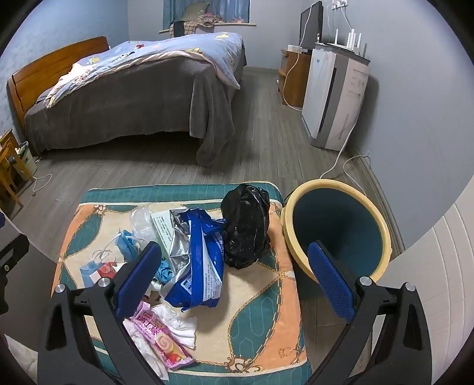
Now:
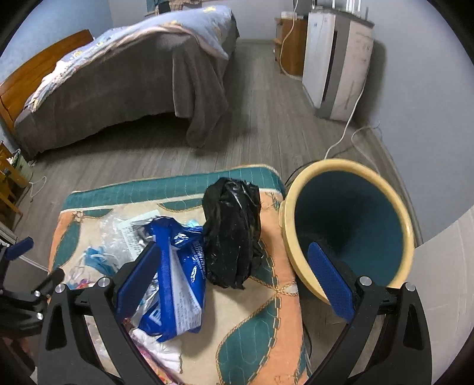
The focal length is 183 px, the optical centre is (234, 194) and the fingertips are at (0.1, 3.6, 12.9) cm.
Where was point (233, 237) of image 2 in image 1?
[250, 226]
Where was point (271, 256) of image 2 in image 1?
[274, 247]
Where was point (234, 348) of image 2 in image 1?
[244, 321]
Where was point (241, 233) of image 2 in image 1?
[257, 222]
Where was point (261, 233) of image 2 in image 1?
[268, 229]
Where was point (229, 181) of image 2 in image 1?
[249, 185]
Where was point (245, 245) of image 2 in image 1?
[261, 230]
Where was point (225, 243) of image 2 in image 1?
[241, 233]
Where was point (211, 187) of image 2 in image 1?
[231, 192]
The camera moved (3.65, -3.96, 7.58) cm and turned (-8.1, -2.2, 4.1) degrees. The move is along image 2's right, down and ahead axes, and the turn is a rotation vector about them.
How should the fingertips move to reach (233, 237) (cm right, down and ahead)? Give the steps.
In image 1: (250, 226)
Lens distortion: small
Without the rotation = (250, 226) rotated by (8.1, 2.2, -4.1) degrees = (258, 198)
Shift in y = 198 − 237 = -39 px
Pixels from centre = 198 − 194 = 4 px
Depth = (focal length × move down − pixels from centre × move ahead) ÷ shift = (183 × (-3.96) − 4 × 7.58) ÷ (-39) = (-724.68 − 30.32) ÷ (-39) = -755 ÷ (-39) = 19.4 cm
Right of the camera ≈ -0.1 cm
Down from the camera ≈ 4.8 cm
Offset = (right, down, depth) − fingertips = (-0.1, 4.8, 19.4) − (0.1, 3.6, 12.9) = (-0.2, 1.2, 6.5) cm
Between the fingers? no
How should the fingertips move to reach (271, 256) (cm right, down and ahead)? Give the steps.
In image 1: (274, 247)
Lens distortion: small
Without the rotation = (274, 247) rotated by (8.1, 2.2, -4.1) degrees = (283, 217)
Shift in y = 217 − 256 = -39 px
Pixels from centre = 217 − 194 = 23 px
Depth = (focal length × move down − pixels from centre × move ahead) ÷ shift = (183 × (-3.96) − 23 × 7.58) ÷ (-39) = (-724.68 − 174.34) ÷ (-39) = -899.02 ÷ (-39) = 23.1 cm
Right of the camera ≈ 4.9 cm
Down from the camera ≈ 8.3 cm
Offset = (right, down, depth) − fingertips = (4.9, 8.3, 23.1) − (0.1, 3.6, 12.9) = (4.8, 4.7, 10.2) cm
Between the fingers? no
